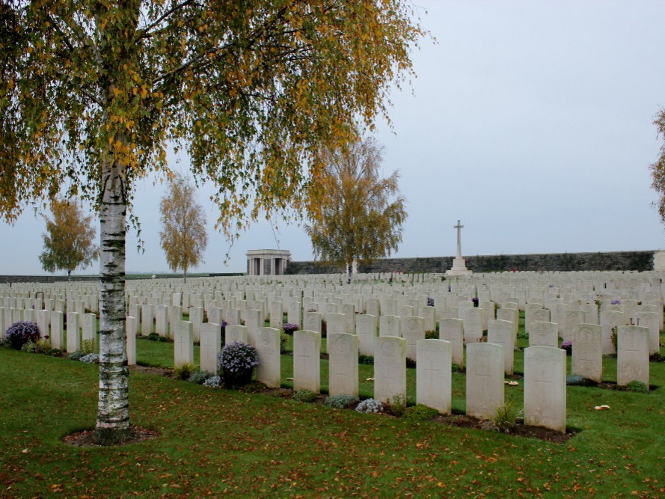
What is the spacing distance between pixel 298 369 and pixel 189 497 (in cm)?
376

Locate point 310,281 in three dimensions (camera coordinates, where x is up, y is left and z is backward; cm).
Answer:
(-200, 139, -3278)

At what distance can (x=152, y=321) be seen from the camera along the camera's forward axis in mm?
14372

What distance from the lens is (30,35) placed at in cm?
546

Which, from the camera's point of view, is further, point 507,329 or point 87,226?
point 87,226

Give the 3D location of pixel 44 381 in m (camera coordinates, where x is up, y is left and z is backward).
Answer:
(-2.33, 5.07, -9.29)

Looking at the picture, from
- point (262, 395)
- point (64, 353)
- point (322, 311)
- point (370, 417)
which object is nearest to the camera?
point (370, 417)

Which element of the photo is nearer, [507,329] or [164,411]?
[164,411]

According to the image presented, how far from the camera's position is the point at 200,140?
21.4 feet

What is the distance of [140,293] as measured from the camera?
66.3 ft

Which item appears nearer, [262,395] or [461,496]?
[461,496]

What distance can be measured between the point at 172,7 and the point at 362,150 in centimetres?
2820

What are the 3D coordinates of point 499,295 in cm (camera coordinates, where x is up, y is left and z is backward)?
(-160, -575, -1822)

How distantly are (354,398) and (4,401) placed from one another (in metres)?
5.28

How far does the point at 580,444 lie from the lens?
227 inches

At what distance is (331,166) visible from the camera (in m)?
32.8

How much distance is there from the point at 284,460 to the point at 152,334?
10.00m

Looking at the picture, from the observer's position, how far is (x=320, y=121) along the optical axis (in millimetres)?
6769

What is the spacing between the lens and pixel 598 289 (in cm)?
2112

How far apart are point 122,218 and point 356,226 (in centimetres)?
2505

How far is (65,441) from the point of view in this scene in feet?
20.7

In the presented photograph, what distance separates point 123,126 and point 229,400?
4407 millimetres

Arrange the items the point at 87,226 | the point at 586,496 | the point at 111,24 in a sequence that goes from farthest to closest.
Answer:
the point at 87,226, the point at 111,24, the point at 586,496
